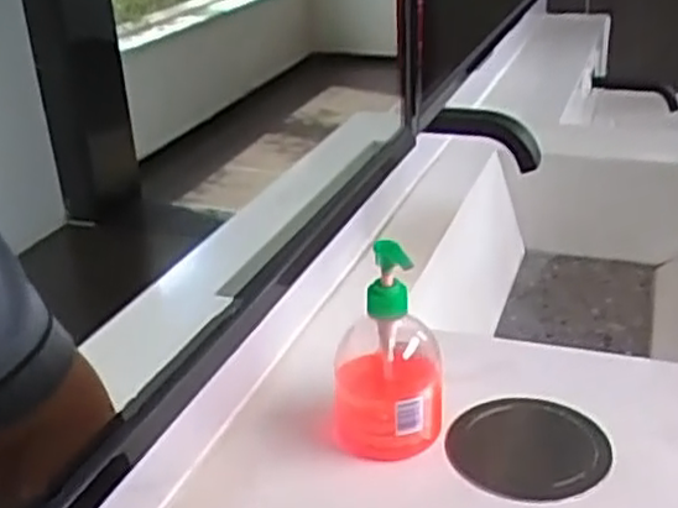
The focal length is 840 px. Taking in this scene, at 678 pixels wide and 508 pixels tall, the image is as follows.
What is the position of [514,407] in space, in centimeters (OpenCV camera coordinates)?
(15.0, 13.1, 71.6)

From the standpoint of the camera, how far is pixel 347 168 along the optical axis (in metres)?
1.29

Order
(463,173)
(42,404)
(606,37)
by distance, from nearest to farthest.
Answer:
(42,404) → (463,173) → (606,37)

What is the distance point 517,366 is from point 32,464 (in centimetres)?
46.9

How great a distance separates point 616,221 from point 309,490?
0.94m

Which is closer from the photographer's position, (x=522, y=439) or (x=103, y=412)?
(x=103, y=412)

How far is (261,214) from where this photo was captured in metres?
1.07

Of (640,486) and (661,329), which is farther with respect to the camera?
(661,329)

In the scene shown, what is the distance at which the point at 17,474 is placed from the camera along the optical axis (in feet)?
1.39

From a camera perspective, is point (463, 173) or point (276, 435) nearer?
point (276, 435)

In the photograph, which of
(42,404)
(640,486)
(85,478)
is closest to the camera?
(85,478)

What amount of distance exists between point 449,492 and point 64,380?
1.021ft

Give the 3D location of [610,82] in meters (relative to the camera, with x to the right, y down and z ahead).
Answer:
(0.618, -0.391, 1.920)

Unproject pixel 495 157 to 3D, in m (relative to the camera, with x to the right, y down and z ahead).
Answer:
(0.219, -0.135, 1.180)

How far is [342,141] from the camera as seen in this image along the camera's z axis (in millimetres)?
1302

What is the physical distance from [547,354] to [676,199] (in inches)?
26.17

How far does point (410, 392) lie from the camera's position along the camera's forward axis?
670 millimetres

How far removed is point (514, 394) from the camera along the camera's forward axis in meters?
0.72

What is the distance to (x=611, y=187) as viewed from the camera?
1421 millimetres

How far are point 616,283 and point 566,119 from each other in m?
0.35

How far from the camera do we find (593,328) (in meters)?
1.13

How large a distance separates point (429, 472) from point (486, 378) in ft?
0.45

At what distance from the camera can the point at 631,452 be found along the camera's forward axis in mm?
640
